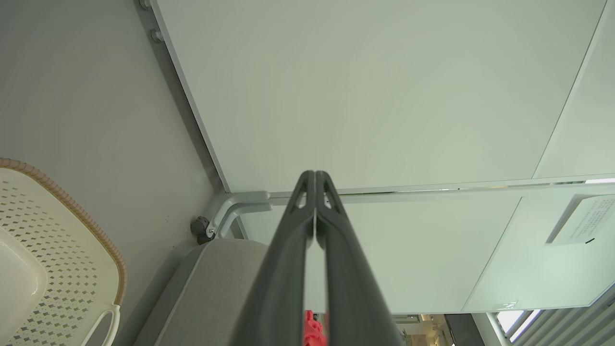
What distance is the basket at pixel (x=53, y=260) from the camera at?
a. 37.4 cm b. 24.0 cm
a
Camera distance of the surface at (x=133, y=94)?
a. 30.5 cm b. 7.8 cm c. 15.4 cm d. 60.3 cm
d
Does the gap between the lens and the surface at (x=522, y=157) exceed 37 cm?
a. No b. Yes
b
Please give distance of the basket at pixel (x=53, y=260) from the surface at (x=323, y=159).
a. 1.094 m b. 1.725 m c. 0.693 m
c
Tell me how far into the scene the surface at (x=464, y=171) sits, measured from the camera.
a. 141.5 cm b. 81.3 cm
b
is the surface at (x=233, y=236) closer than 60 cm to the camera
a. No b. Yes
a
